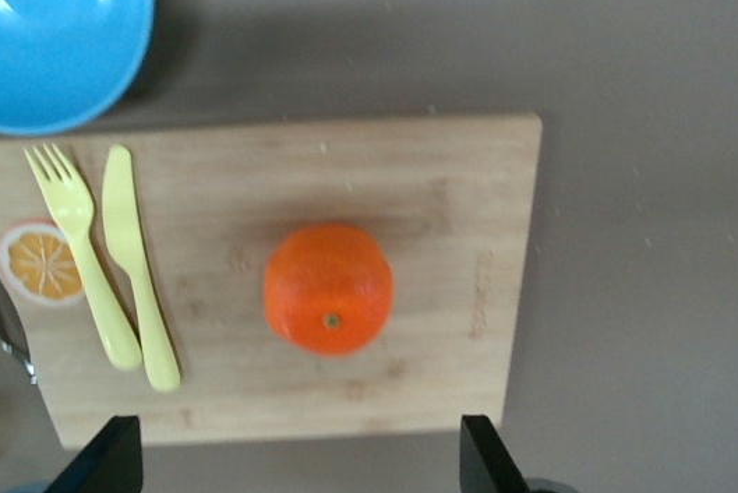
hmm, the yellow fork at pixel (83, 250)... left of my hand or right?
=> left
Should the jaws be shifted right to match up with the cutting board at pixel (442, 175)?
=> yes
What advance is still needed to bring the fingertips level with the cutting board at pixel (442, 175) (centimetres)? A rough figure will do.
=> Roughly 16 cm ahead of the tips.
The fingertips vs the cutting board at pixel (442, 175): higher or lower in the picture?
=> In the picture, the fingertips appear lower than the cutting board at pixel (442, 175).
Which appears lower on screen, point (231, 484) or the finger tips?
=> In the image, point (231, 484) appears lower than the finger tips.
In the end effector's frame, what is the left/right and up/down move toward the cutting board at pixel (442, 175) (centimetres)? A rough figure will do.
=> Move the gripper 7 cm right and 8 cm up.
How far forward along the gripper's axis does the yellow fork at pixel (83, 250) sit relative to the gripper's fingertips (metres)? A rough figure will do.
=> Still 0.16 m.
